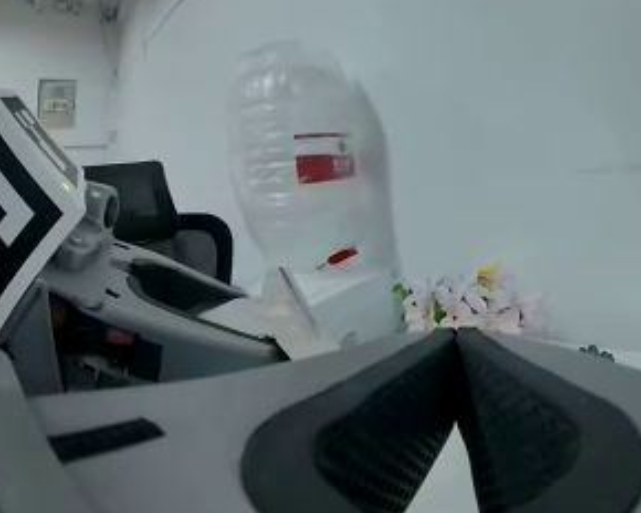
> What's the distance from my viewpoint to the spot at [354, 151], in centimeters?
76.0 centimeters.
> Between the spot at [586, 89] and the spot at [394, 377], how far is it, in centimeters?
57.4 centimeters.
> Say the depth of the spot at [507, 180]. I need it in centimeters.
53.9 centimeters.
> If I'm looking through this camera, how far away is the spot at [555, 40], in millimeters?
386 millimeters.
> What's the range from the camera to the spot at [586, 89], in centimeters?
37.4 centimeters.
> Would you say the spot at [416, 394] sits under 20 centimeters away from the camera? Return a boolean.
True
